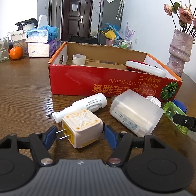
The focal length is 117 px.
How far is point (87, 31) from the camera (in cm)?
406.7
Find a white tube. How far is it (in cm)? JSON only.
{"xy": [89, 103], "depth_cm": 19.2}
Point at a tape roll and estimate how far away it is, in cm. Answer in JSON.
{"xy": [79, 59], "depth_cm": 37.3}
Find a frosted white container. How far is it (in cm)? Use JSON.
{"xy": [134, 113], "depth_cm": 16.3}
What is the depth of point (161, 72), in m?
0.187
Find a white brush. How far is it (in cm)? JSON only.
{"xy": [144, 68], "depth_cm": 24.7}
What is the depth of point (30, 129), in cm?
17.2
